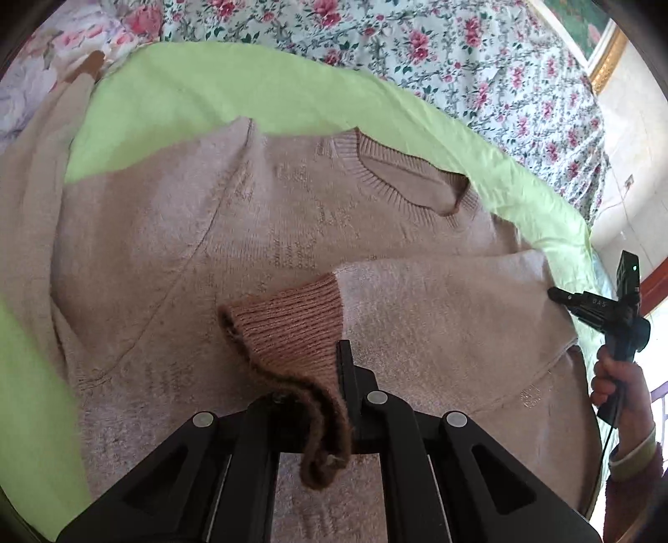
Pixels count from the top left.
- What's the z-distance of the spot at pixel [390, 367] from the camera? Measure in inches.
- 5.5 in
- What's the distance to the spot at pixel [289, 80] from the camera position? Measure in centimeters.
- 24.0 cm
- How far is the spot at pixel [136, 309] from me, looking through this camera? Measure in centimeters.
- 10.2 cm
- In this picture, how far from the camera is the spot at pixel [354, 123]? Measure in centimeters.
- 25.3 cm
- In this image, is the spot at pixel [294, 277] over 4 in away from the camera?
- yes
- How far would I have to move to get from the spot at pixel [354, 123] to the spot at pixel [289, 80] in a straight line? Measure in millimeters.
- 99 mm
